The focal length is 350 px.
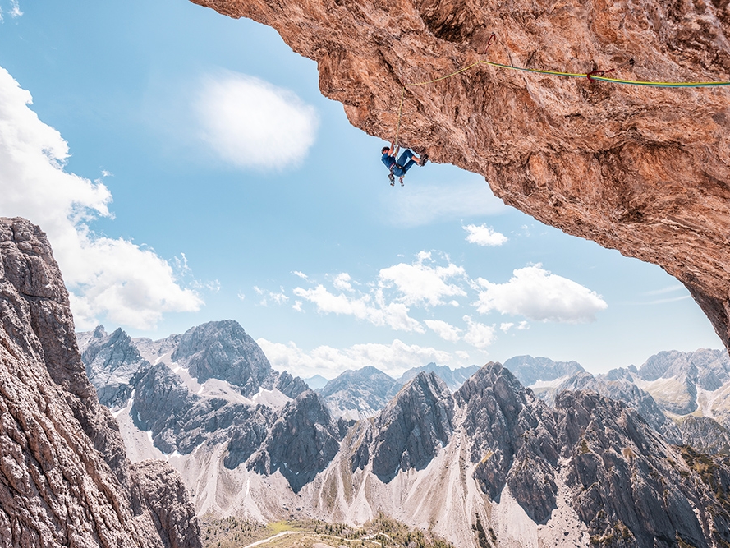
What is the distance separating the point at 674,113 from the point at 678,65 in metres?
1.93

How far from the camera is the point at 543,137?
12.9m

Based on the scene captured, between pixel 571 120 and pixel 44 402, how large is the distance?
33.8 meters

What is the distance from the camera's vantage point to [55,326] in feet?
113

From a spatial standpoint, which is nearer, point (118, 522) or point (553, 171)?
point (553, 171)

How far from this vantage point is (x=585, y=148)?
12.4 metres

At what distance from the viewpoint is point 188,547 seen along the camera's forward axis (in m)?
38.1

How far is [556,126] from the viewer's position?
12.1m

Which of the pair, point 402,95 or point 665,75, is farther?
point 402,95

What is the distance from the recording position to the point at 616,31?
8.21 m

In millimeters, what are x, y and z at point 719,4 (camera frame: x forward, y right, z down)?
(6549, 6557, -4979)

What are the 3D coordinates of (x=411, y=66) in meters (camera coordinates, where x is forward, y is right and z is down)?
(13.51, 1.80, -7.98)

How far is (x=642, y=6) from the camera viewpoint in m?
7.52

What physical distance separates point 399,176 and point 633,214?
10.1 m

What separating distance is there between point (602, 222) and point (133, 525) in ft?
117

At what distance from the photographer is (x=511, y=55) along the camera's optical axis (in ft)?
34.8

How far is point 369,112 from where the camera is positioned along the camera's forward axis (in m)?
17.1

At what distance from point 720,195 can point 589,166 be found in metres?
3.68

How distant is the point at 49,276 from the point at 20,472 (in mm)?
26197

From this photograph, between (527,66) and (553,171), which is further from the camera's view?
(553,171)

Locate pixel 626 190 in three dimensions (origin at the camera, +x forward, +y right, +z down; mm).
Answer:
(12405, 9162, -2942)

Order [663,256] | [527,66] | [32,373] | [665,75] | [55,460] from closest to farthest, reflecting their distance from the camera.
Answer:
[665,75] → [527,66] → [663,256] → [55,460] → [32,373]

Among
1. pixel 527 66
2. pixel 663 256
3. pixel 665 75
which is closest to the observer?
pixel 665 75
